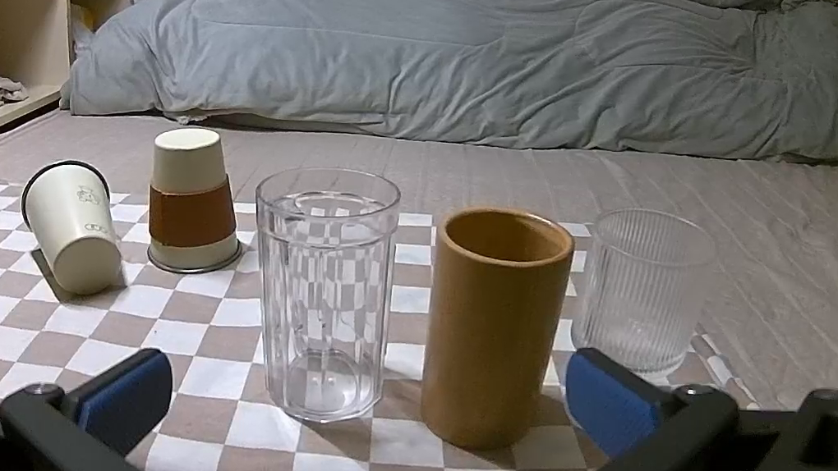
<question>Work out whether the grey duvet at (385, 41) or the white cup at (66, 197) is the more distant one.</question>
<answer>The grey duvet</answer>
<question>5 cm: is the tan cup at (517, 297) wider than that?</question>
<answer>Yes</answer>
<question>In the real world, how long is the tan cup at (517, 297)? No need to be exact.</question>
<answer>Around 14 cm</answer>
<question>Quick check: how far is the grey duvet at (385, 41) from the white cup at (66, 197)? No need to be exact.</question>
<answer>Around 82 cm</answer>
<question>Depth to the tan cup at (517, 297), please. No need to be exact.</question>
<answer>Around 28 cm</answer>
